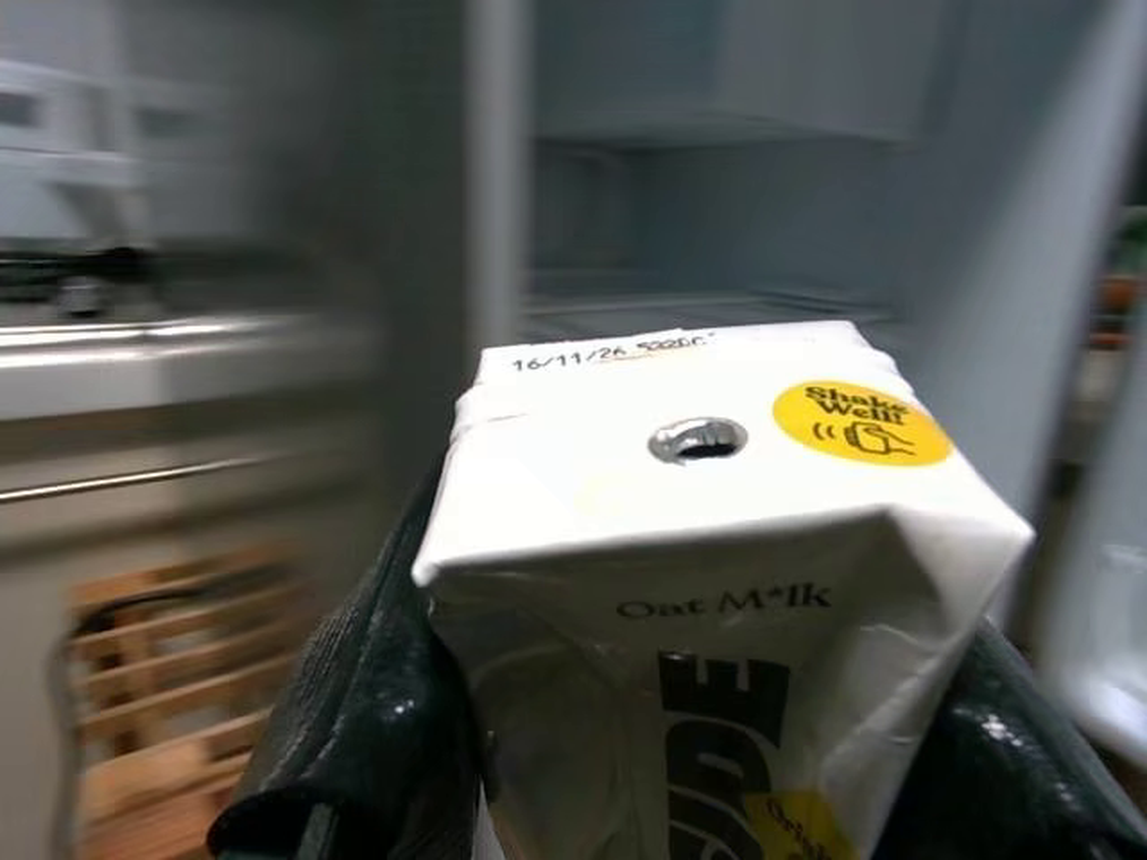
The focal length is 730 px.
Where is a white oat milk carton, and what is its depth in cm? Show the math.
Location: (674, 688)
Opposite edges: (429, 591), (991, 591)
Size in the image = 991 - 429 = 562 px
Physical size ≈ 4.4 cm
Distance = focal length * physical size / size in the image = 730 * 4.4 / 562 = 5.7 cm
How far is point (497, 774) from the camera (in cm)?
7.0
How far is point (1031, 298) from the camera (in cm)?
40.2
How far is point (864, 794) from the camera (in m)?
0.060
